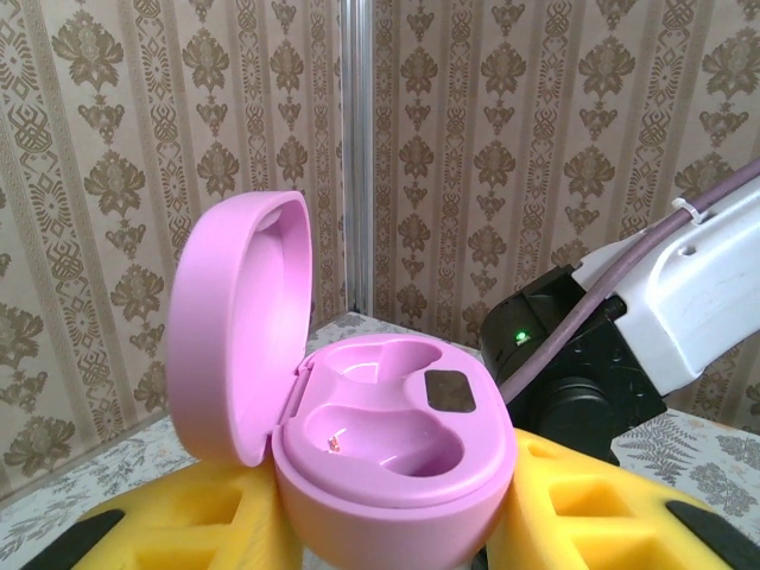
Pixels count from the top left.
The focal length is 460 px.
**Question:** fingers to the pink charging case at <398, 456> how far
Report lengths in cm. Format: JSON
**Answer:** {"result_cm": 1.7}

